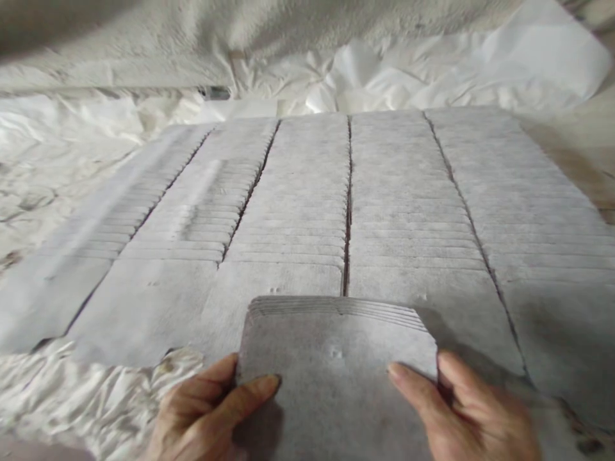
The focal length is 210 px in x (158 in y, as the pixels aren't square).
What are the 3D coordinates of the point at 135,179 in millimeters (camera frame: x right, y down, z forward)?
(-334, -132, 433)

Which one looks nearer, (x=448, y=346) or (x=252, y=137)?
(x=448, y=346)

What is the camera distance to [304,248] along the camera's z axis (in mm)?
275

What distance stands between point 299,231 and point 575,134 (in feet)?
2.012

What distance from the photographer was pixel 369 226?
281 mm

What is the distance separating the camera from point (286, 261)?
10.57 inches

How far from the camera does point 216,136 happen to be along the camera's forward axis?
493mm

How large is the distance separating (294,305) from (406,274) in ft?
0.447

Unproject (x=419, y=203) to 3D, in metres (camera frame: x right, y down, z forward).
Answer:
(0.166, -0.053, 0.291)

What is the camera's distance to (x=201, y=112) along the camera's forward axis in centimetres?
58.9

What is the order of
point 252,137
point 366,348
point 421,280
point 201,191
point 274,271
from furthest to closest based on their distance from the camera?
point 252,137 → point 201,191 → point 274,271 → point 421,280 → point 366,348

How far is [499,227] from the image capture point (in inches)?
9.75

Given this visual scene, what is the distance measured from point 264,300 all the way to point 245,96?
2.249 feet

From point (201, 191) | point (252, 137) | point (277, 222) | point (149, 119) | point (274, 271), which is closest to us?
point (274, 271)

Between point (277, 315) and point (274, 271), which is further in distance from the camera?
point (274, 271)

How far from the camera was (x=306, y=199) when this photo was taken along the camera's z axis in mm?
326

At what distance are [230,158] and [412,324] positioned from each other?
1.496ft

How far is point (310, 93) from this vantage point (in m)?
0.525

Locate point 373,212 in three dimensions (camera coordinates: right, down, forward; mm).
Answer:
(97, -35, 294)

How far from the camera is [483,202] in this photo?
27.4 cm

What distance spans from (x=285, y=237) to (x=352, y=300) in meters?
0.141

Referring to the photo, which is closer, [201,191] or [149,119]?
[201,191]

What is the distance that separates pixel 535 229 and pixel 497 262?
0.083m
